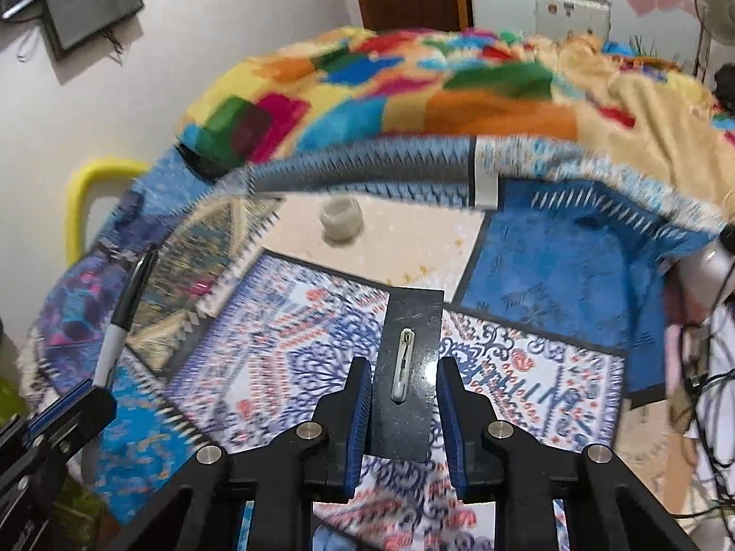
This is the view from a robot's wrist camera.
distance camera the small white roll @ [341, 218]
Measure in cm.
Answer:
26.7 cm.
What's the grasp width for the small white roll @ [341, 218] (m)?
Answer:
0.035 m.
